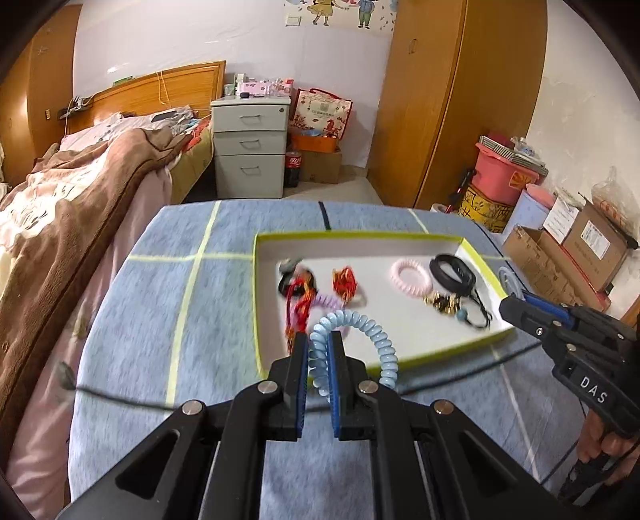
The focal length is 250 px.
Prompt: Find the depth of the point at (481, 401). (Unit: inches) No need to be exact. Digits only.
Response: 7

Prompt: Report the depth value at the point at (339, 400). (Unit: inches) No need to be exact. Digits only.
Response: 3

Prompt: What margin of depth does the point at (125, 311) have over the point at (278, 385)? (Unit: inches) No need to be exact. Digits only.
Response: 4

Prompt: Measure how far the point at (278, 385) and the point at (287, 341) are from each other. (Unit: inches) No need to be exact. Digits only.
Response: 4

Prompt: Depth to the point at (479, 280), please. (Unit: inches) No need to be exact. Digits only.
Response: 11

